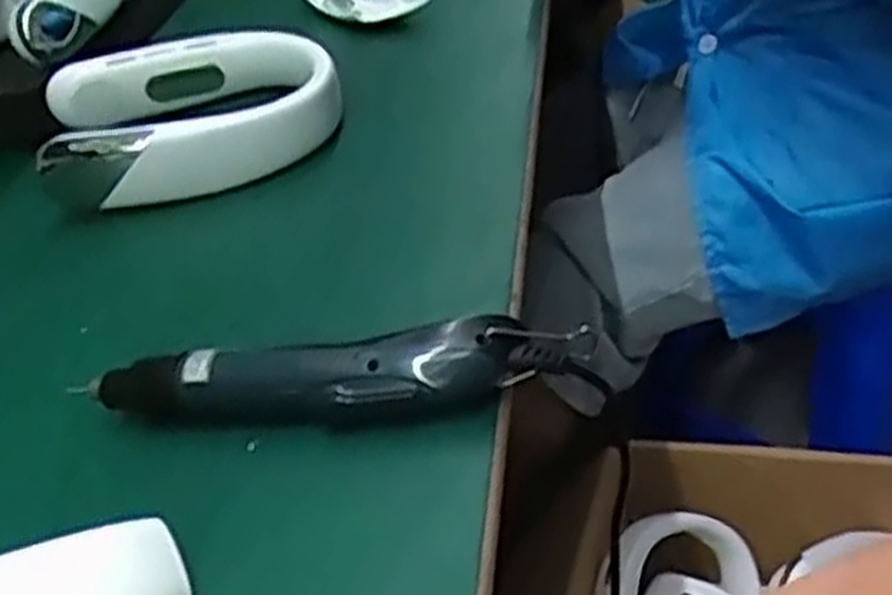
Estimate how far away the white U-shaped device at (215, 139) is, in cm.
73.7
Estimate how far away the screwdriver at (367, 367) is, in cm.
47.7
